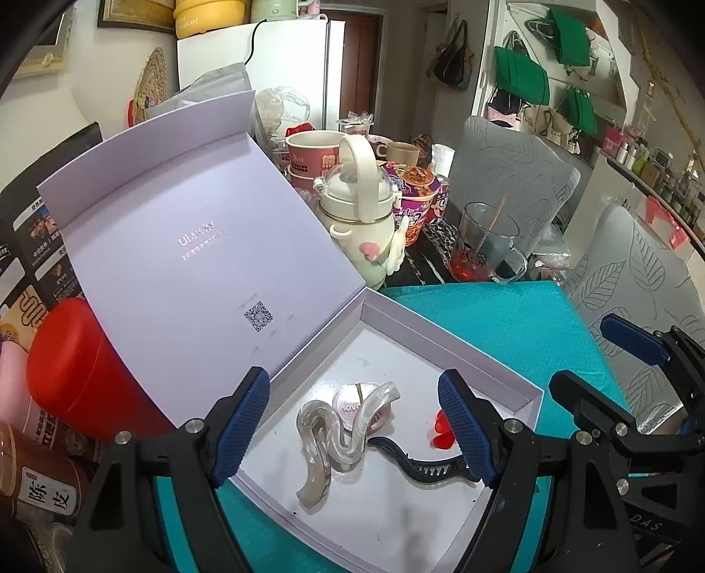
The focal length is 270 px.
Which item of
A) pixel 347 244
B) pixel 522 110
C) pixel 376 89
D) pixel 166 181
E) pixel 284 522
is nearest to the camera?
pixel 284 522

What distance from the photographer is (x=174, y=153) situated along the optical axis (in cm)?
18.8

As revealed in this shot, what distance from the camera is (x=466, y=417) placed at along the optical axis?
81 mm

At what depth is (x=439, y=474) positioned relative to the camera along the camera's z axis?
19.2 centimetres

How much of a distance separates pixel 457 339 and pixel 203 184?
281 mm

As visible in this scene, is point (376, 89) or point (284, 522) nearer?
point (284, 522)

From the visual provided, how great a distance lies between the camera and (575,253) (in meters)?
1.23

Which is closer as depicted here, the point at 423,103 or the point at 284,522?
the point at 284,522

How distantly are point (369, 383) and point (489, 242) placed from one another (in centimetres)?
23.3

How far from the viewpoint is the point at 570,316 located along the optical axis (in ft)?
1.07

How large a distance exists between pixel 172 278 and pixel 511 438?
22.7cm

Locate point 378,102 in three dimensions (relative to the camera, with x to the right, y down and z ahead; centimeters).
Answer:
(35.9, -256.6, 286.9)

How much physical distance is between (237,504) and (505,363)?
33.0 cm

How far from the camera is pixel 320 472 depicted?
0.586ft

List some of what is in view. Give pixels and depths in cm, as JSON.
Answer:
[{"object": "small pink disc", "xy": [348, 403], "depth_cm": 23.9}]

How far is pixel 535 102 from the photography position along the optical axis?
3.580ft

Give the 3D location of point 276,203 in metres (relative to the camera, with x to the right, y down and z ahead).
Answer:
(-0.072, -0.091, 0.242)

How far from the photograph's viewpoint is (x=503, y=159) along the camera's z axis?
623 mm
